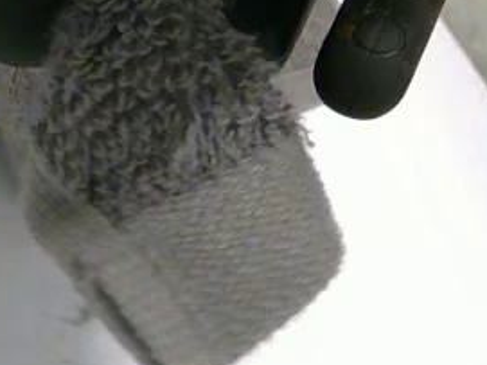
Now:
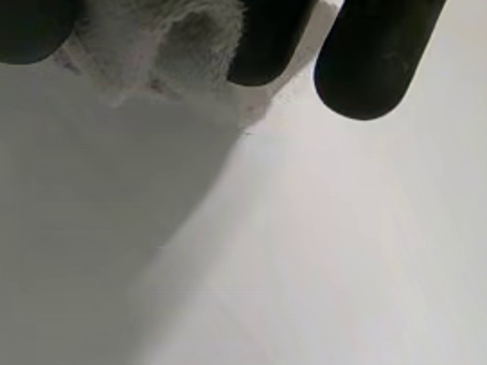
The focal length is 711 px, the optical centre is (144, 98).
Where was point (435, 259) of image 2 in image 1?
out of view
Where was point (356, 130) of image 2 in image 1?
out of view
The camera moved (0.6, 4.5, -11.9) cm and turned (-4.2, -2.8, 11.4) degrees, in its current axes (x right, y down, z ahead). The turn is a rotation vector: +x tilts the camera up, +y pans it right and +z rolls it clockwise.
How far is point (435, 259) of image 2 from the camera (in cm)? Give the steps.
Same point in image 1: out of view, so can't triangulate
Estimated depth ≈ 34.0 cm
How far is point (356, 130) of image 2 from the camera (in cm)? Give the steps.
Same point in image 1: out of view, so can't triangulate
Estimated depth ≈ 37.1 cm
